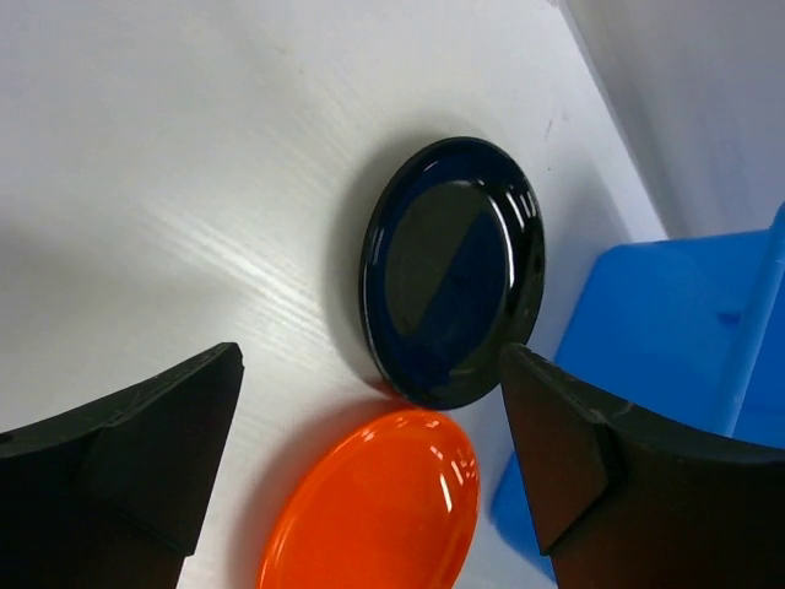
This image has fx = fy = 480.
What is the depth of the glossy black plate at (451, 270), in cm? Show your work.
Physical span ≈ 14.6 cm
Edges: (452, 138), (452, 409)
Span in the image = 409 − 138 = 271 px
Distance = focal length × physical span / span in the image = 480 × 14.6 / 271 = 25.9 cm
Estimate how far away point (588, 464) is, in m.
0.087
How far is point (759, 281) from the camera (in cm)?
27.3
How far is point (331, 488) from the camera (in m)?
0.238
